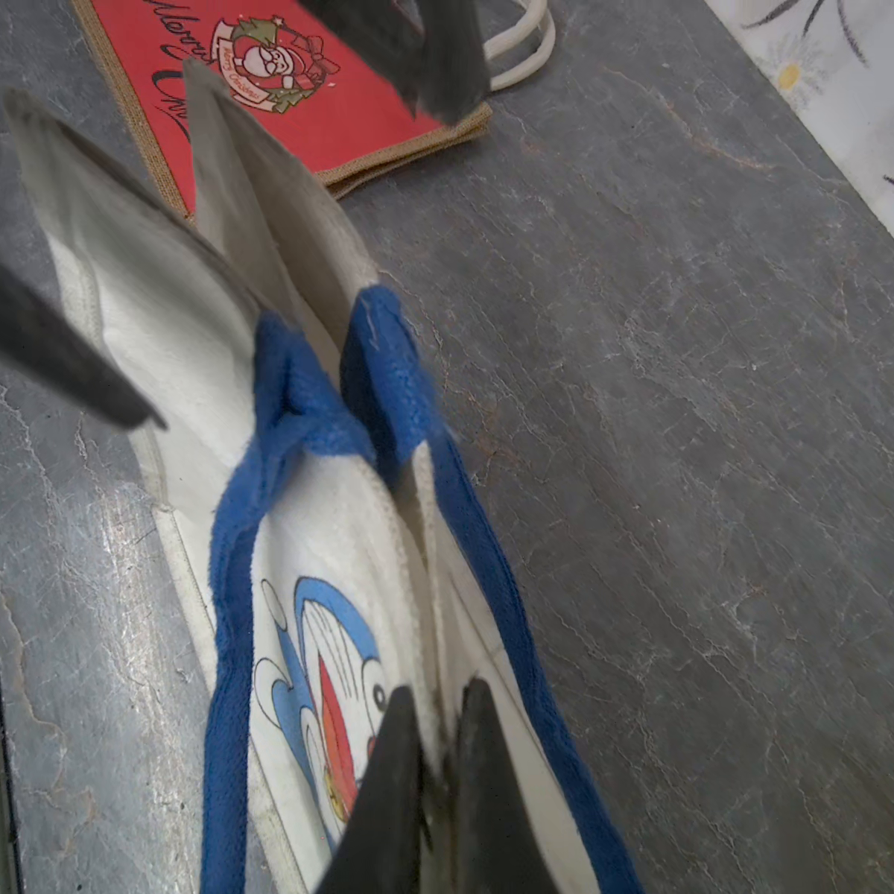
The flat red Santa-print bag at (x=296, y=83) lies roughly 17.6 inches from the fingertips.
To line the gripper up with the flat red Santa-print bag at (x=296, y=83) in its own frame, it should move 4.4 inches left and 5.6 inches up.
